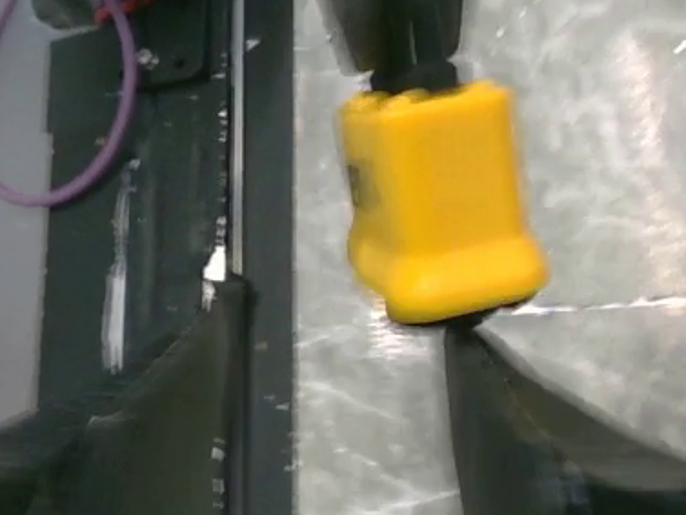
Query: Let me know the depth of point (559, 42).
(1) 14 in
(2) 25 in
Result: (1)
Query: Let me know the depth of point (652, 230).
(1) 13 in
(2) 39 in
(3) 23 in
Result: (1)
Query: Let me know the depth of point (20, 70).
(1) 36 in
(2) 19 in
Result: (2)
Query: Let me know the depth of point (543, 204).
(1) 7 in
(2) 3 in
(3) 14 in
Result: (3)
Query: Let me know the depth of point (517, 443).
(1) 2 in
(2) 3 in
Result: (2)
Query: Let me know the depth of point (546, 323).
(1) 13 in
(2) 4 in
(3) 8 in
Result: (1)
